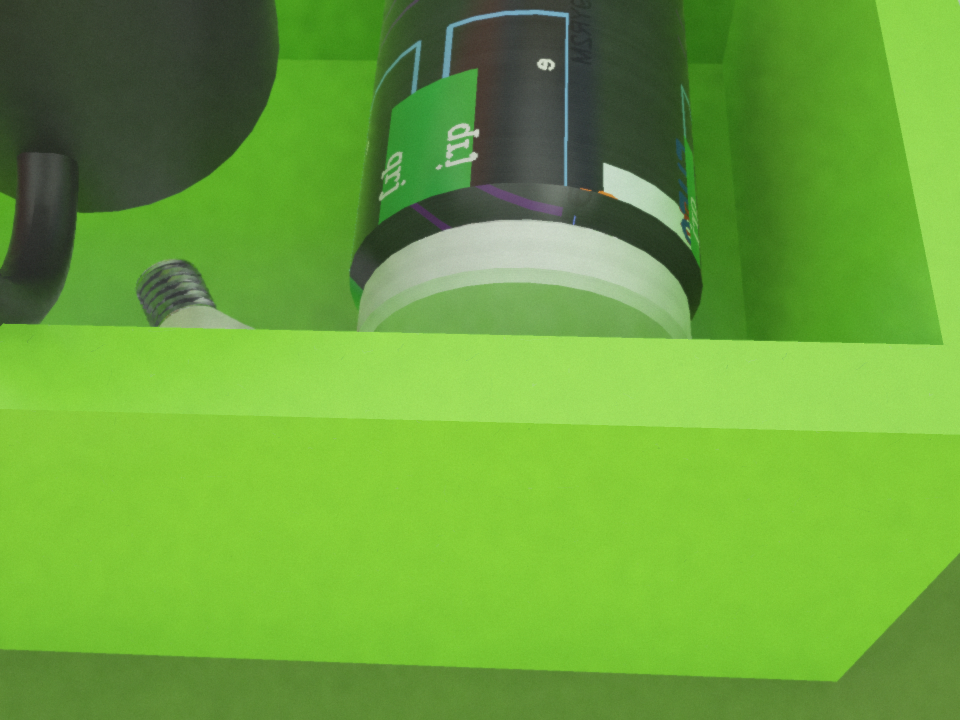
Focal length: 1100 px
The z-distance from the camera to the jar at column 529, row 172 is 21 cm.
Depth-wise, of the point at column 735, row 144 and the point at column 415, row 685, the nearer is the point at column 415, row 685.
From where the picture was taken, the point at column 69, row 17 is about 15 cm away.
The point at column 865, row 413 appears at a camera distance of 14 cm.
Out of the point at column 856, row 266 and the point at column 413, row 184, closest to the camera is the point at column 856, row 266.
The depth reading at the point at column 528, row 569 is 19 cm.
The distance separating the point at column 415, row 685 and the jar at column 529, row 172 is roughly 12 cm.
